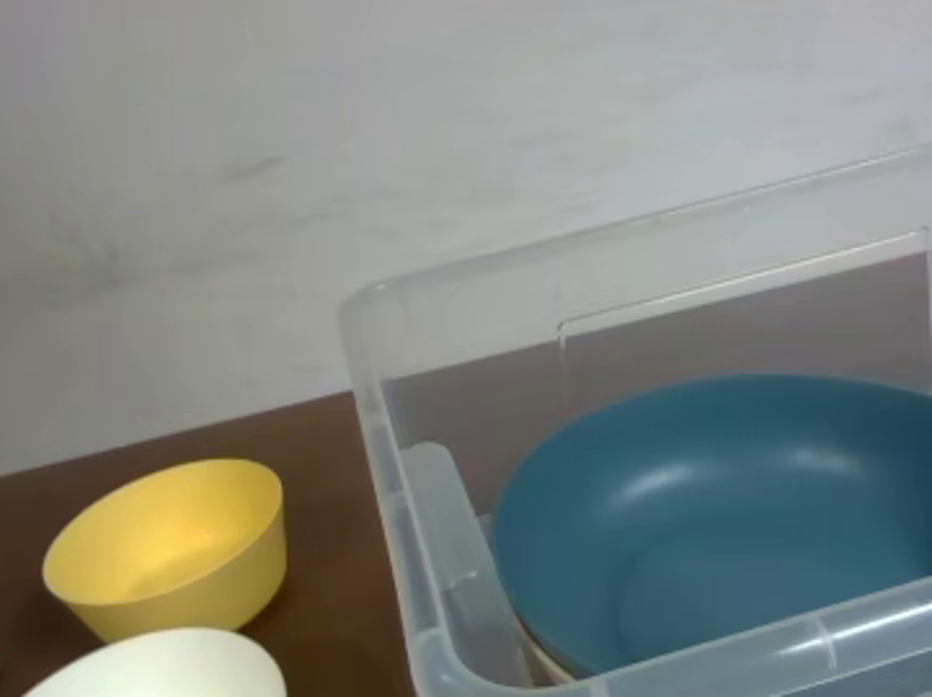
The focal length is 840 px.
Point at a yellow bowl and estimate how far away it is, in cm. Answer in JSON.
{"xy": [171, 551], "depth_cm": 44.7}
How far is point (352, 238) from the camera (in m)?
0.587
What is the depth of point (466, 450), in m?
0.422
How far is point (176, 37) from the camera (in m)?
0.519
